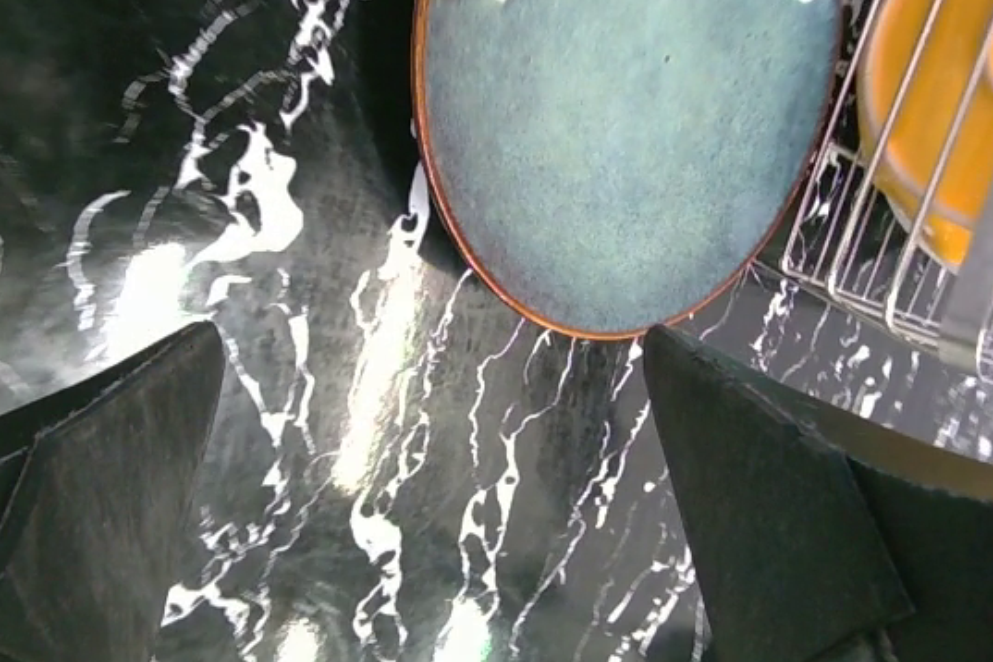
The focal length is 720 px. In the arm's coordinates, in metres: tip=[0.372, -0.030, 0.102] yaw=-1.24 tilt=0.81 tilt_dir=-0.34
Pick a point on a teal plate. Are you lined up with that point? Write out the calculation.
Teal plate: at (625, 17)
Going straight down, the gripper lands at: (274, 239)
Gap right in the image ~ 0.134 m
Gap up in the image ~ 0.071 m
Image right, in the arm's axes = (cos(yaw), sin(yaw)) = (cos(-1.24), sin(-1.24)) = (0.325, -0.946)
Image up, in the arm's axes = (-sin(yaw), cos(yaw)) = (0.946, 0.325)
Move = gap right * image right + gap up * image up = 0.134 * (0.325, -0.946) + 0.071 * (0.946, 0.325) = (0.111, -0.104) m
Goal = tip + move = (0.372, -0.030) + (0.111, -0.104) = (0.483, -0.134) m
Distance to move = sqrt(0.111**2 + (-0.104)**2) = 0.152 m
Lined up (within 0.02 m)? 0.152 >= 0.02, so no
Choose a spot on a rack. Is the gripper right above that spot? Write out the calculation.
Rack: at (847, 250)
Going straight down, the gripper lands at: (274, 239)
Gap right in the image ~ 0.335 m
Gap up in the image ~ -0.047 m
Image right, in the arm's axes = (cos(yaw), sin(yaw)) = (cos(-1.24), sin(-1.24)) = (0.325, -0.946)
Image up, in the arm's axes = (-sin(yaw), cos(yaw)) = (0.946, 0.325)
Move = gap right * image right + gap up * image up = 0.335 * (0.325, -0.946) + (-0.047) * (0.946, 0.325) = (0.064, -0.332) m
Goal = tip + move = (0.372, -0.030) + (0.064, -0.332) = (0.436, -0.362) m
Distance to move = sqrt(0.064**2 + (-0.332)**2) = 0.338 m
Lined up (within 0.02 m)? 0.338 >= 0.02, so no
